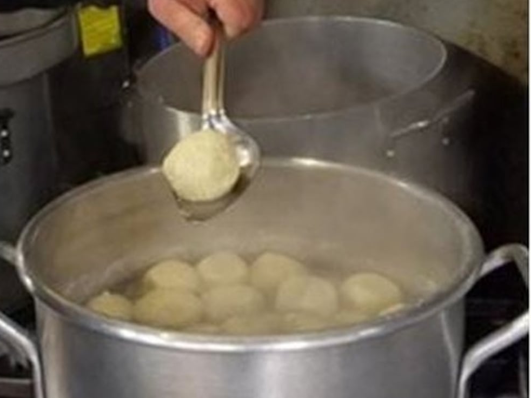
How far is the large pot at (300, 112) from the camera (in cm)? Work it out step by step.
Edge pixels: (137, 69), (528, 162)
Physical span ≈ 37.9 cm
Span in pixels = √((528 - 137)² + (162 - 69)²) = 402 px
Focal length ≈ 1260 px
Depth = focal length · physical span / span in pixels = 1260 · 37.9 / 402 = 118.8 cm
